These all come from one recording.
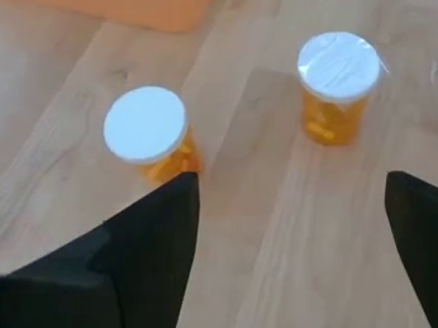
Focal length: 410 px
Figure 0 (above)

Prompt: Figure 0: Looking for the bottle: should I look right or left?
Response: right

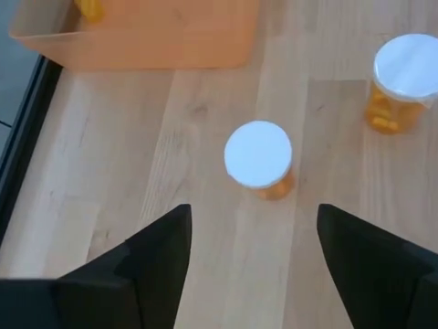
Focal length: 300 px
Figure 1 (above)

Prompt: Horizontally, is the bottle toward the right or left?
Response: right

